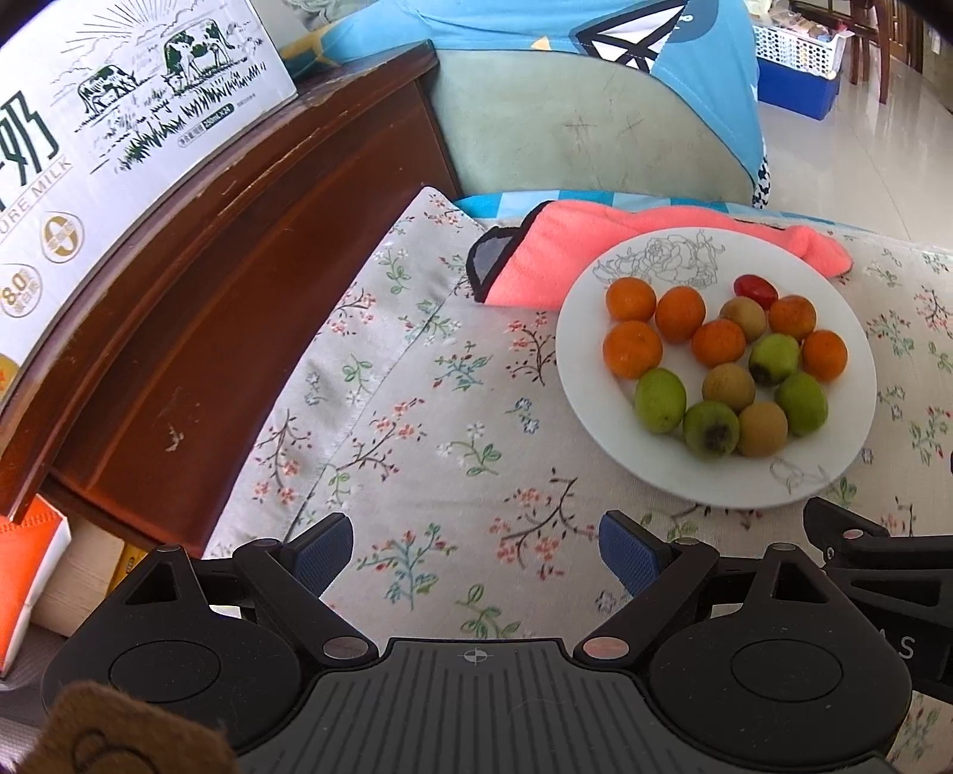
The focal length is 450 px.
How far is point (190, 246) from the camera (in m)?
0.196
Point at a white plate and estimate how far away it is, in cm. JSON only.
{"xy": [706, 259], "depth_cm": 26.7}
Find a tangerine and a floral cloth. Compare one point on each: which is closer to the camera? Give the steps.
Tangerine: pixel (630, 348), depth ~ 22.5 cm
Floral cloth: pixel (424, 417), depth ~ 28.0 cm
Depths: 22.5 < 28.0
Closer to the camera: tangerine
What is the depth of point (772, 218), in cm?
30.9
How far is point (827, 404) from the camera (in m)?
0.181
